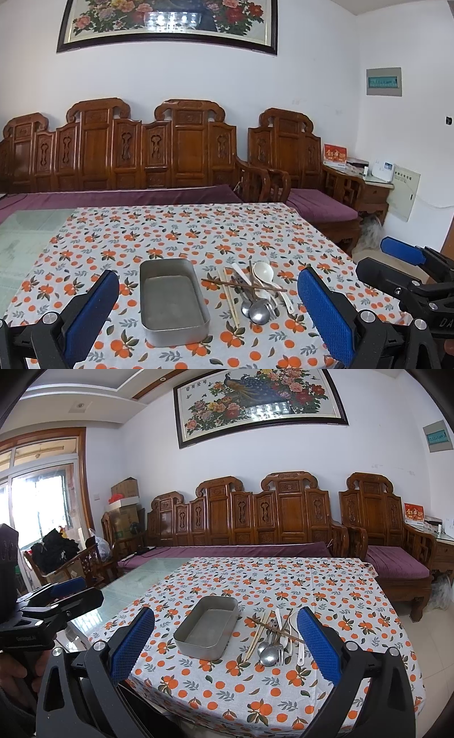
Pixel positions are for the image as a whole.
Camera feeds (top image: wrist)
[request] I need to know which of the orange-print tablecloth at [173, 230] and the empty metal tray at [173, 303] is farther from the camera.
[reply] Looks like the orange-print tablecloth.
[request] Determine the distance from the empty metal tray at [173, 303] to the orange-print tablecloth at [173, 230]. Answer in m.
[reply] It's about 0.343 m.
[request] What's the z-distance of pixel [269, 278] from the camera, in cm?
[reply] Close to 51.5 cm.
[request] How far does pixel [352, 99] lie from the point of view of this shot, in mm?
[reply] Roughly 1949 mm.
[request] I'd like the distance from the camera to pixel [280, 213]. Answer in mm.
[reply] About 971 mm.
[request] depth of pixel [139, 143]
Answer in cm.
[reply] Around 149.3 cm.
